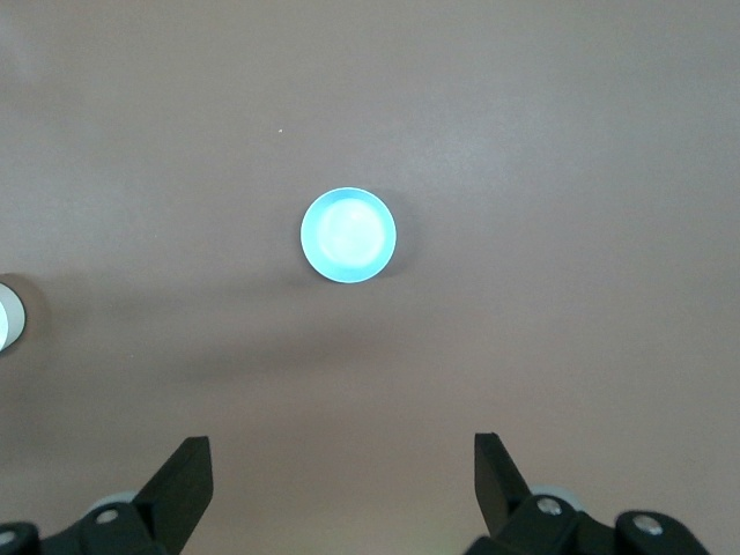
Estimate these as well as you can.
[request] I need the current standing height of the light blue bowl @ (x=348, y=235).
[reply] 24 mm
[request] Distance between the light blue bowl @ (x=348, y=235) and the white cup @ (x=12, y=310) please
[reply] 463 mm
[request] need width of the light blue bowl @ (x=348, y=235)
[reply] 124 mm
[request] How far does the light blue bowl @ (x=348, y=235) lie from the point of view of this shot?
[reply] 606 mm
